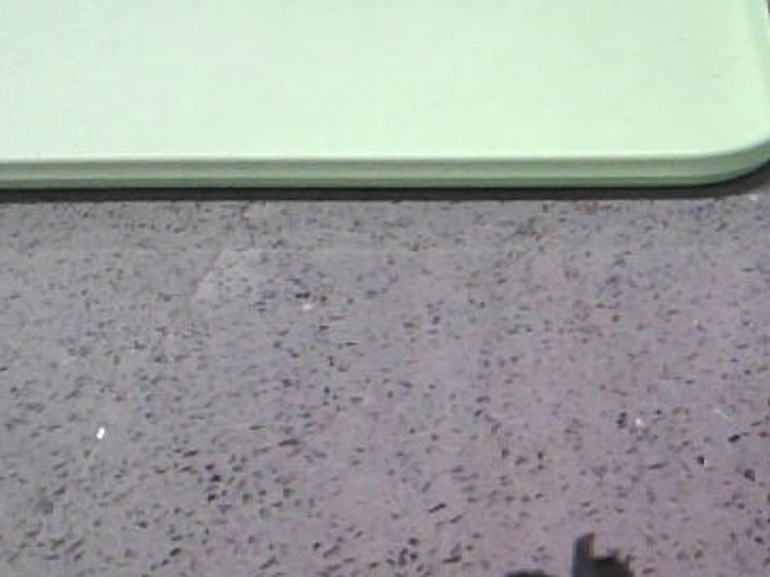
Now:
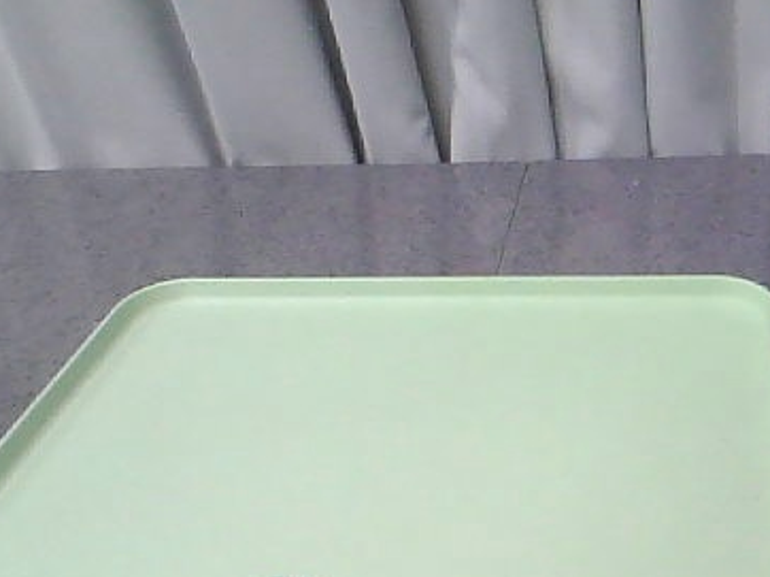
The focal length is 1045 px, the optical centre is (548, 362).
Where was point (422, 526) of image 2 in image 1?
[304, 101]
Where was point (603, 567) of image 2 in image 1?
[526, 127]
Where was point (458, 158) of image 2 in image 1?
out of view
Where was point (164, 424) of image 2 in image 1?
[1, 41]
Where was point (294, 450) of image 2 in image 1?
[155, 51]
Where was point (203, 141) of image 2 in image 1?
out of view
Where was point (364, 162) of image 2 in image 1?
out of view
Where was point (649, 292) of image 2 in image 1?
out of view
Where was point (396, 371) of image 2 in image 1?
out of view
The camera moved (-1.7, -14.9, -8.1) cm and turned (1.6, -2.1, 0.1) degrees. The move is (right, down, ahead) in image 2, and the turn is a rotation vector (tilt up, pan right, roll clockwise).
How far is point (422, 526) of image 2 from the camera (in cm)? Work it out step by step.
Same point in image 1: (304, 101)
Lens distortion: small
With the camera's turn undone = (304, 101) rotated by (-1.6, 2.1, -0.1) degrees = (345, 134)
Disparity in y = 134 − 526 = -392 px
Pixels from centre = 134 − 362 = -228 px
Depth = (focal length × move down − pixels from centre × move ahead) / disparity = (1045 × (-14.9) − (-228) × (-8.1)) / (-392) = (-15570.5 − 1846.8) / (-392) = -17417.3 / (-392) = 44.4 cm
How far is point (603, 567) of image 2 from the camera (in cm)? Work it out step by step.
Same point in image 1: (526, 127)
Lens distortion: small
With the camera's turn undone = (526, 127) rotated by (-1.6, 2.1, -0.1) degrees = (564, 158)
Disparity in y = 158 − 567 = -409 px
Pixels from centre = 158 − 362 = -204 px
Depth = (focal length × move down − pixels from centre × move ahead) / disparity = (1045 × (-14.9) − (-204) × (-8.1)) / (-409) = (-15570.5 − 1652.4) / (-409) = -17222.9 / (-409) = 42.1 cm
